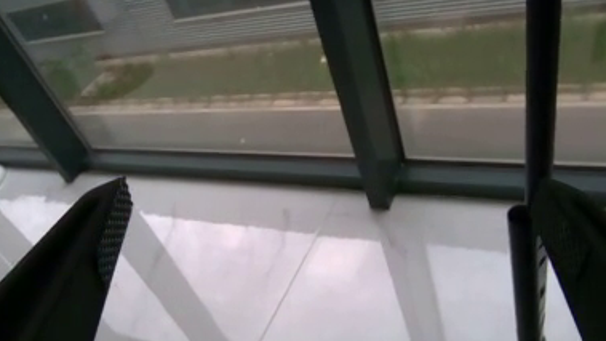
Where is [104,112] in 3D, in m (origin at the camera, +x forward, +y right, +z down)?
(1.739, -0.663, -0.190)

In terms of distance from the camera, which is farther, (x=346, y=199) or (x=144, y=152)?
(x=144, y=152)

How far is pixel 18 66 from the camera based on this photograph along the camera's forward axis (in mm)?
1669

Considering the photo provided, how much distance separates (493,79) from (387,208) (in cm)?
35.8

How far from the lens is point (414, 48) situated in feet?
3.79

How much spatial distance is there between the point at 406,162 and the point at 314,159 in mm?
253

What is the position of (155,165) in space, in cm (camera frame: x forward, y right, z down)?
(165.5, -47.0, -1.3)

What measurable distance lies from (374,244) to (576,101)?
19.76 inches

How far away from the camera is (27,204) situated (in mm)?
1832

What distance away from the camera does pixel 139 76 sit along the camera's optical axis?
1.54 m

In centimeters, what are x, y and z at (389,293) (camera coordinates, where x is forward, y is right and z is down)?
(106.4, 17.4, 25.3)

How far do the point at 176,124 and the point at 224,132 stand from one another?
17.5 centimetres

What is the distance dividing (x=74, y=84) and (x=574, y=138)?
144.4 cm

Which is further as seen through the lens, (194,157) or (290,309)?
(194,157)

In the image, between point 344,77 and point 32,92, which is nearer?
point 344,77

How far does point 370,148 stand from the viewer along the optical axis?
1176 millimetres

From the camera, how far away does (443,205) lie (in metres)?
1.16

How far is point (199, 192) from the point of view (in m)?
1.49

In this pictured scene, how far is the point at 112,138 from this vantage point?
182.7 cm

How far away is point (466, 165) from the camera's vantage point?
1.24 m

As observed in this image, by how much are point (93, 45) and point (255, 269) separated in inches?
32.69
